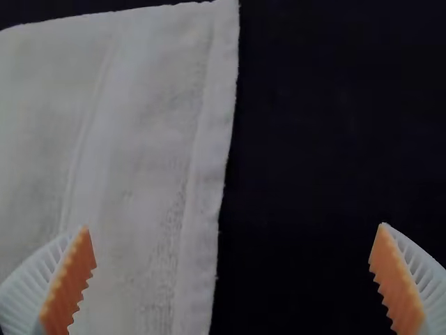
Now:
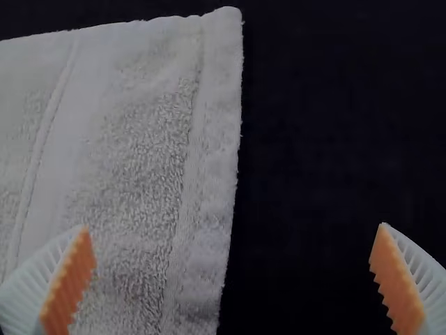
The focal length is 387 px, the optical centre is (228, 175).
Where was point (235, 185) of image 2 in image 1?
[235, 103]
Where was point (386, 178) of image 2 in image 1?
[336, 100]
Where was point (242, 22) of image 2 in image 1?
[239, 6]
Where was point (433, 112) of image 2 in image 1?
[375, 61]
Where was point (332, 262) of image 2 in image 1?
[299, 149]
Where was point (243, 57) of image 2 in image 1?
[239, 29]
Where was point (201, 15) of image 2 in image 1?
[211, 1]
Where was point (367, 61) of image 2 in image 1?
[326, 29]
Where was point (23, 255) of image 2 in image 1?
[81, 159]
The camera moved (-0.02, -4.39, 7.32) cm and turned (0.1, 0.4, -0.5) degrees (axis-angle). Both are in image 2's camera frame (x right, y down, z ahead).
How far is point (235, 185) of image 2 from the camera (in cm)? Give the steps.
Match in image 1: (235, 103)
Lens distortion: small
Without the rotation = (235, 103) rotated by (-0.1, -0.4, 0.5) degrees = (233, 104)
Shift in y = 104 - 185 = -81 px
Pixels from centre = 104 - 175 = -71 px
Depth = (focal length · move down - pixels from centre · move ahead) / shift = (387 · (-4.39) - (-71) · 7.32) / (-81) = (-1698.93 - (-519.72)) / (-81) = -1179.21 / (-81) = 14.6 cm
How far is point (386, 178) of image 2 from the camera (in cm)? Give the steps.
Match in image 1: (336, 100)
Lens distortion: too large to triangulate
Depth by eye ≈ 14.0 cm
